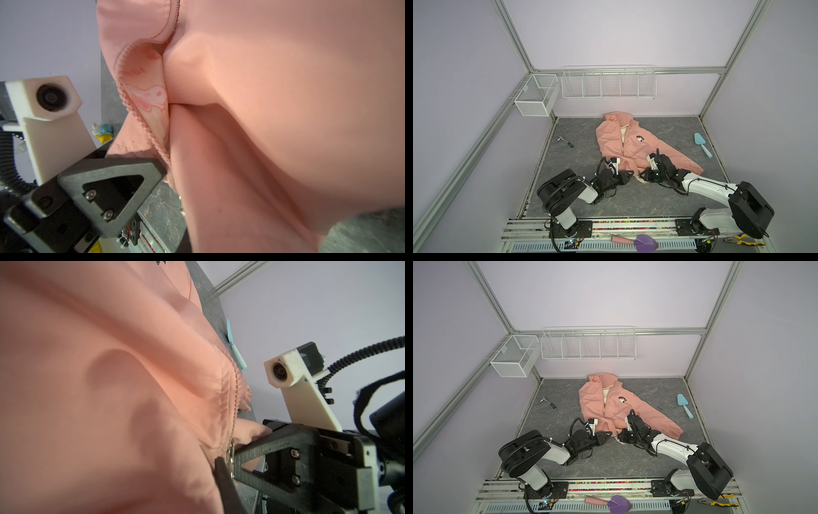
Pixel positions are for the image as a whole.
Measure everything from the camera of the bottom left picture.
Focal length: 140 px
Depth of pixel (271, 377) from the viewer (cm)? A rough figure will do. 16
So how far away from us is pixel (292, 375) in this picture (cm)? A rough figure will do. 14
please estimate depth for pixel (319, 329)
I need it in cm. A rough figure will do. 55
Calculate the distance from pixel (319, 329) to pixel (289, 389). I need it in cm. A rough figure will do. 57
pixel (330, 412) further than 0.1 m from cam yep
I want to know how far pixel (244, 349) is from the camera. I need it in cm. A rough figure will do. 68
